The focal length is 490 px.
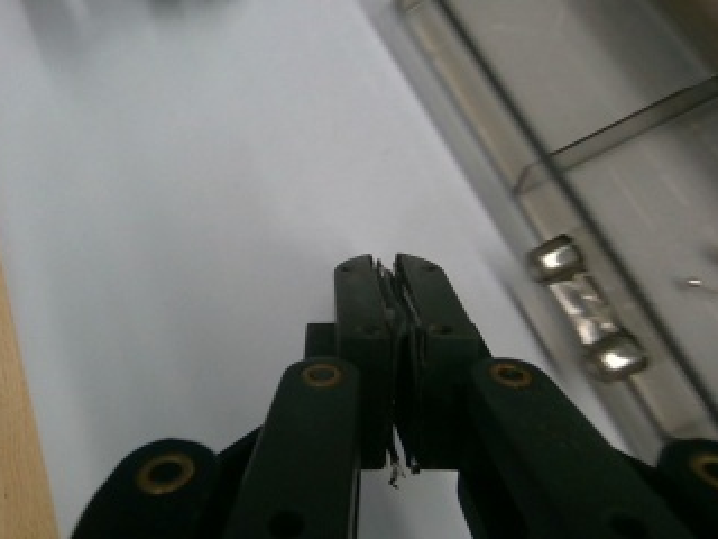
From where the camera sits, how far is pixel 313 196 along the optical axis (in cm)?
14.6

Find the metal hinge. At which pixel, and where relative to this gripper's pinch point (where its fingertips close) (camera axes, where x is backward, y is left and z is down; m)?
(582, 308), offset (-0.002, -0.047, 0.003)

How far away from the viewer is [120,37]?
169 mm

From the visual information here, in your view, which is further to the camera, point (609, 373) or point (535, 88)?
point (535, 88)

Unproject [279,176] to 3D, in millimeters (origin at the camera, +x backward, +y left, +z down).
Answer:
(-149, 25, -29)

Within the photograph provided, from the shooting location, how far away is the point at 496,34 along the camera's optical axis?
0.15 m

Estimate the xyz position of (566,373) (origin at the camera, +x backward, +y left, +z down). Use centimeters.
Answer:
(-12.6, -5.3, 2.7)

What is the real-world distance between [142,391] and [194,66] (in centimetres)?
10.7

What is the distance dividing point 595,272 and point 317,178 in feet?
0.26

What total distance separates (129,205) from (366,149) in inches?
3.03

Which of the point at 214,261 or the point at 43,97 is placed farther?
the point at 43,97

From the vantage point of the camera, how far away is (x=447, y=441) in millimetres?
74

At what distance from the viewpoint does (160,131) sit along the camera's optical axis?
6.20 inches

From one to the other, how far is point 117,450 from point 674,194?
0.550 ft

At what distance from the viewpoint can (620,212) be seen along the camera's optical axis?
0.442ft

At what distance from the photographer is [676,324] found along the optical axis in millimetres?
126

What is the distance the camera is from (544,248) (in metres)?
0.12
